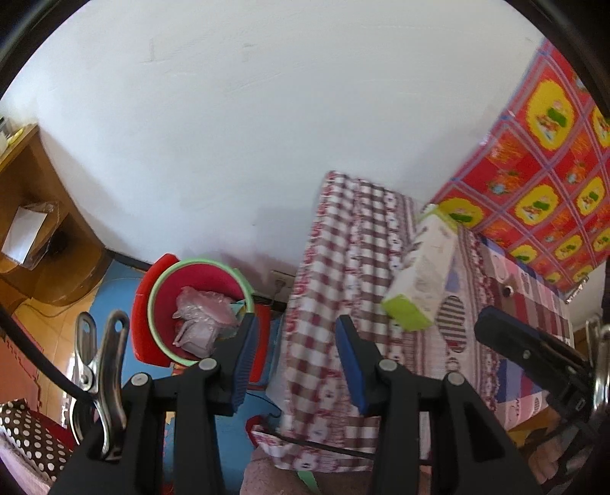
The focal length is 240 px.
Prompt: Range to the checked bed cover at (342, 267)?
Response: 26.4 cm

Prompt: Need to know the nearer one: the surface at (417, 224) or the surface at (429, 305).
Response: the surface at (429, 305)

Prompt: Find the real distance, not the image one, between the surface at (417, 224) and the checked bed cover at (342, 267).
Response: 16.8 cm

